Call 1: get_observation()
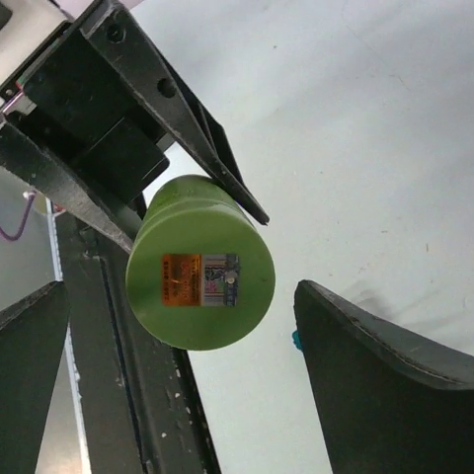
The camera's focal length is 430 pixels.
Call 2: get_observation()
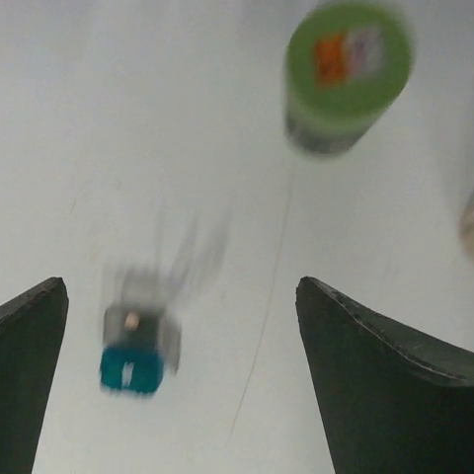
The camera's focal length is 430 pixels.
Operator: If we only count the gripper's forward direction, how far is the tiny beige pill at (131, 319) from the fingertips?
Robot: around 2.5 inches
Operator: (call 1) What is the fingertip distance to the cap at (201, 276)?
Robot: around 0.6 inches
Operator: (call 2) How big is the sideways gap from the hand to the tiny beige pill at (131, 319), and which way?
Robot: 1.4 inches to the left
